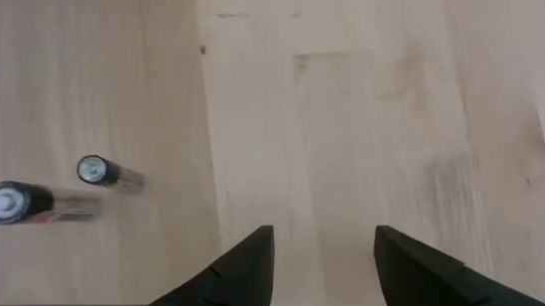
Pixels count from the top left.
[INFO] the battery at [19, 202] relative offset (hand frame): left by 10.1 cm, up by 1.2 cm and back by 0.0 cm
